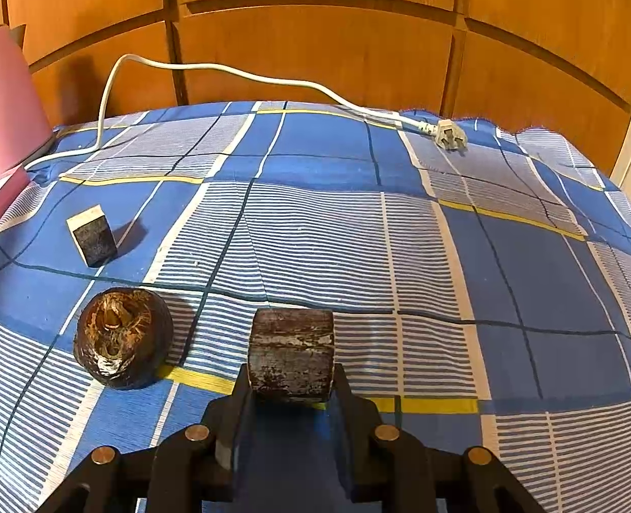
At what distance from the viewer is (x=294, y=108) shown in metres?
0.344

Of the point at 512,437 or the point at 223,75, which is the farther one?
the point at 223,75

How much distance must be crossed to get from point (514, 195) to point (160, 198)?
307 mm

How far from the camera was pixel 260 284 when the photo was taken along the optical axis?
0.512ft

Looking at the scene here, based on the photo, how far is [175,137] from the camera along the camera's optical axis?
0.990 feet

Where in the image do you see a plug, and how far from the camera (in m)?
(449,134), 0.298 m

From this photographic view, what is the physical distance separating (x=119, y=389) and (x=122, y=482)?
57mm

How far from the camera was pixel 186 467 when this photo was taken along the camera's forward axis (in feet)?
0.186

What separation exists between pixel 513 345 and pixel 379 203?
128 mm

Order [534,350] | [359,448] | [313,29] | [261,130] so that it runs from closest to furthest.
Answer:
1. [359,448]
2. [534,350]
3. [261,130]
4. [313,29]

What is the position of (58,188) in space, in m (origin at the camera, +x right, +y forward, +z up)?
(-0.245, 0.223, 0.075)

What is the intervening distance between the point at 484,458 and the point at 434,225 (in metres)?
0.161

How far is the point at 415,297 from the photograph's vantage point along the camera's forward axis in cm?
15.4

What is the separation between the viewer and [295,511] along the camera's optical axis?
79 mm

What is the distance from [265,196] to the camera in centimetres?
21.5

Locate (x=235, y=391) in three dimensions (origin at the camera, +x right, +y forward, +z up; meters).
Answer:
(-0.026, 0.093, -0.044)

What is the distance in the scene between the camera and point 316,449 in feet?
0.318

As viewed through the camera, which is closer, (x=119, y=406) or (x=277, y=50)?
(x=119, y=406)
